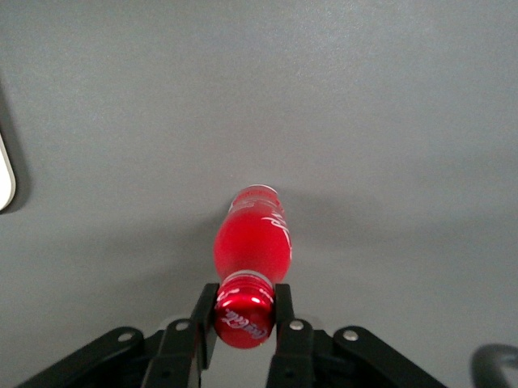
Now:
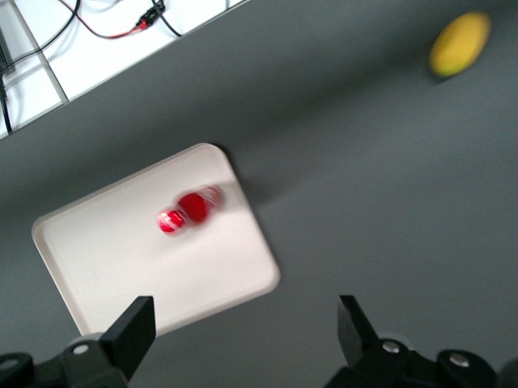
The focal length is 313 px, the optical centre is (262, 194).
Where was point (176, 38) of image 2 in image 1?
out of view
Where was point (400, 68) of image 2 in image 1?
out of view
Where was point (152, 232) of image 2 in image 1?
out of view
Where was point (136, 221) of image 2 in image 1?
out of view
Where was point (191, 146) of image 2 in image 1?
out of view
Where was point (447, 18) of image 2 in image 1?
out of view
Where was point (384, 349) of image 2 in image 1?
on the gripper
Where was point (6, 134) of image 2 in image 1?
out of view
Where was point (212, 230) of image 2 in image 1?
out of view
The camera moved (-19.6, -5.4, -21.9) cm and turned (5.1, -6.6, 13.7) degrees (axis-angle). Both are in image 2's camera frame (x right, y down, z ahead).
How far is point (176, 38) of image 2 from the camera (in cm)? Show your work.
Match in image 1: out of view, so can't triangulate
Depth by eye ≈ 50.3 cm
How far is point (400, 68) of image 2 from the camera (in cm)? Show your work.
Match in image 1: out of view, so can't triangulate
Depth by eye ≈ 48.1 cm
